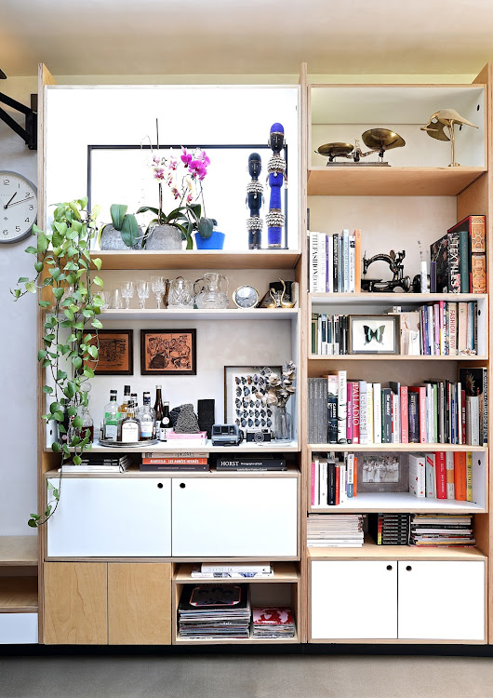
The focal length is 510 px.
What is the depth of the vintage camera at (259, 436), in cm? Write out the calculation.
Edges: (245, 437), (271, 435)
Actual size: about 12.7 cm
Size in pixels = sqrt((271 - 245)^2 + (437 - 435)^2) = 26 px
Distance from the camera = focal length * actual size / size in pixels = 510 * 12.7 / 26 = 249.1 cm
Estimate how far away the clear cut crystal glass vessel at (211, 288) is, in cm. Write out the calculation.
Edges: (211, 272), (211, 309)
Actual size: about 18.0 cm
Size in pixels = 309 - 272 = 37 px
Distance from the camera = focal length * actual size / size in pixels = 510 * 18.0 / 37 = 248.1 cm
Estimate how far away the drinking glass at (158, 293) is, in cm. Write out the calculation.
Edges: (158, 276), (158, 308)
Actual size: about 15.9 cm
Size in pixels = 308 - 276 = 32 px
Distance from the camera = focal length * actual size / size in pixels = 510 * 15.9 / 32 = 253.4 cm
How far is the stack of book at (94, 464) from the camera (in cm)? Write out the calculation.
Edges: (63, 464), (130, 463)
Actual size: about 30.8 cm
Size in pixels = sqrt((130 - 63)^2 + (464 - 463)^2) = 67 px
Distance from the camera = focal length * actual size / size in pixels = 510 * 30.8 / 67 = 234.4 cm
